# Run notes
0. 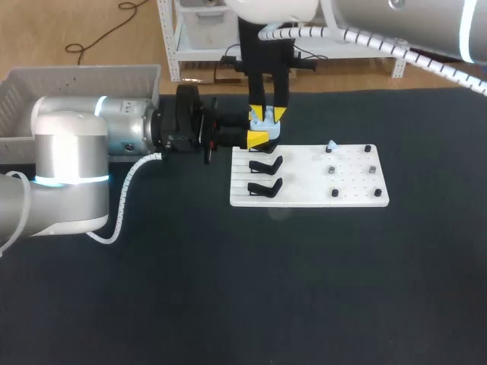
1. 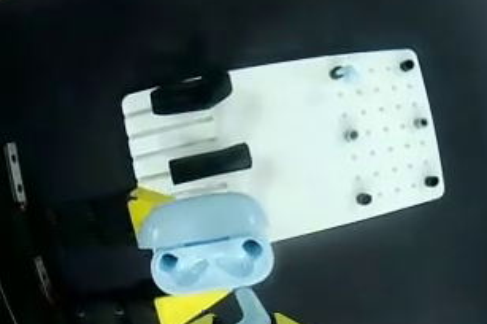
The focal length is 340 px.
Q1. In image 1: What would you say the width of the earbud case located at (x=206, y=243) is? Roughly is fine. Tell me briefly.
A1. About 44 millimetres, judging by the image.

